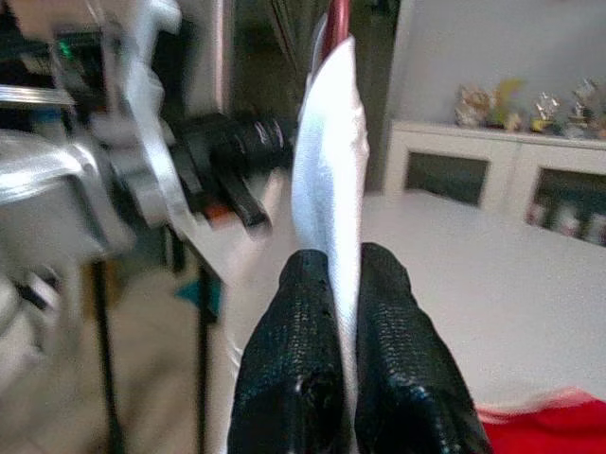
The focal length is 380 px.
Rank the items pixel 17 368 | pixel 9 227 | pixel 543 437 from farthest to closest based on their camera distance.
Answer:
1. pixel 17 368
2. pixel 543 437
3. pixel 9 227

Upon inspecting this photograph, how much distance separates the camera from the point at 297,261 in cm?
7.8

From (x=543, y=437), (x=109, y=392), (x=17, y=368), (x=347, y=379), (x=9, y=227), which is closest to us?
(x=347, y=379)

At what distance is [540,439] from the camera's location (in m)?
0.27

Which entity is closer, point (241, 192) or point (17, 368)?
point (241, 192)

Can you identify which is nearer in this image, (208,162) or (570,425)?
(208,162)

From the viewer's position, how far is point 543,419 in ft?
0.93

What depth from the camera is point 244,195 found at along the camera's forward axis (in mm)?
217

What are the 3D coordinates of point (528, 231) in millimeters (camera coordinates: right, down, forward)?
(559, 23, 947)

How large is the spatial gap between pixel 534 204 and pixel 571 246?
246mm

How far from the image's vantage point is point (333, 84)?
0.305 ft

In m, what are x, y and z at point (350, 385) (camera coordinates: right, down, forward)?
(0.008, 0.029, 0.067)

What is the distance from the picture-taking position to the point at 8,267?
0.627 feet

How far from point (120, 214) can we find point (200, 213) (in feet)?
0.14

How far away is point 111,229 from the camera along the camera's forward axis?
0.665ft

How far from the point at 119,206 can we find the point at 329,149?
15.4cm

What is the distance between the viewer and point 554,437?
0.889 feet

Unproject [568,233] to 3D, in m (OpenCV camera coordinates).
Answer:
(0.785, 0.033, 1.130)

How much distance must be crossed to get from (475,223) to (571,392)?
0.68m

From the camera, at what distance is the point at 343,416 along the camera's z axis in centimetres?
6.4

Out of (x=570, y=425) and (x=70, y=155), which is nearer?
(x=70, y=155)

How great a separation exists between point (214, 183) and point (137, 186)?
0.136 ft

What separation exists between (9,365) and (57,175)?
73.2 centimetres
